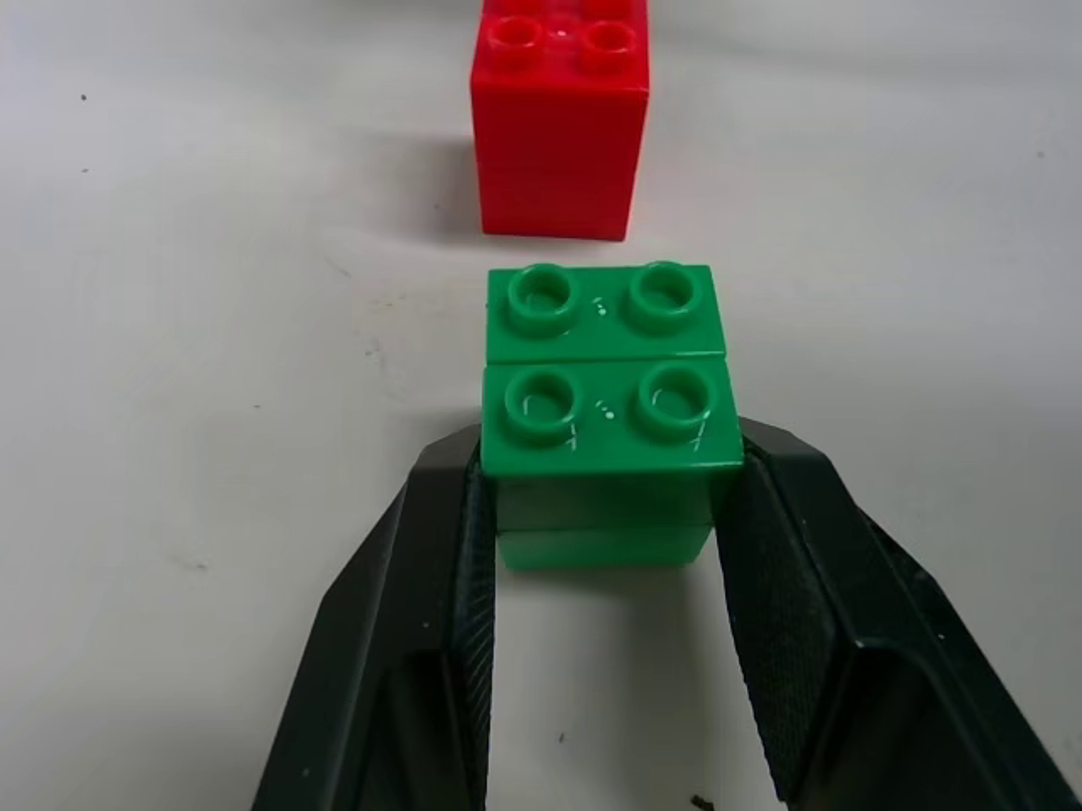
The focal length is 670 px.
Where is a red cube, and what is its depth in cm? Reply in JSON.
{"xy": [562, 115], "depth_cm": 10.7}
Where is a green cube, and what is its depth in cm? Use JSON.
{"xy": [607, 416], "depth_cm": 8.3}
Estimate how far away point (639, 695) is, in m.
0.091
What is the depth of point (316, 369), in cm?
12.0
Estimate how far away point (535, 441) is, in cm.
8.1
